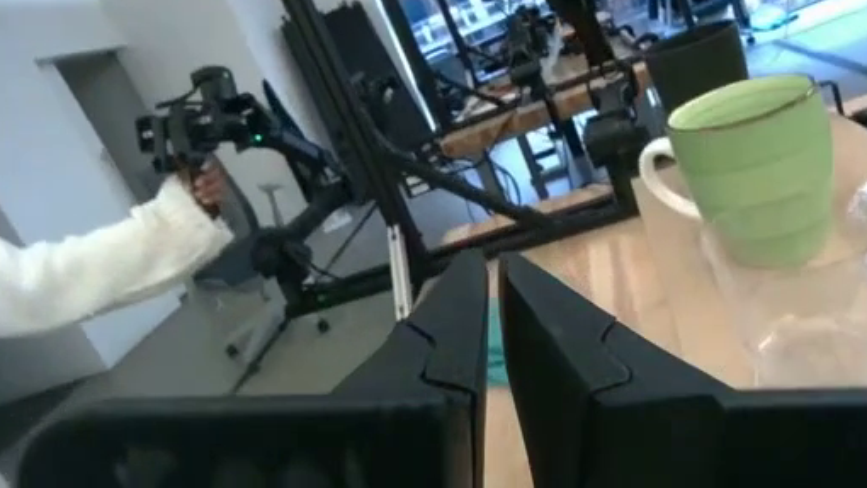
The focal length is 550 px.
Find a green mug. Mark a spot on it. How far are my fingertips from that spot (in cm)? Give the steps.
Where the fingertips would meet: at (507, 275), depth ~ 10.9 cm
Green mug: at (747, 145), depth ~ 31.0 cm
Ahead = object depth - fingertip depth = 31.0 - 10.9 = 20.1 cm
Right of the fingertips ~ 15.5 cm
Down from the fingertips ~ -3.8 cm
Total distance = sqrt(ahead**2 + right**2 + down**2) = sqrt(20.1**2 + 15.5**2 + (-3.8)**2) = 25.7 cm
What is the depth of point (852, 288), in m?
0.301
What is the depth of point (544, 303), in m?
0.082
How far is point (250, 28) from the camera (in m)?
3.894
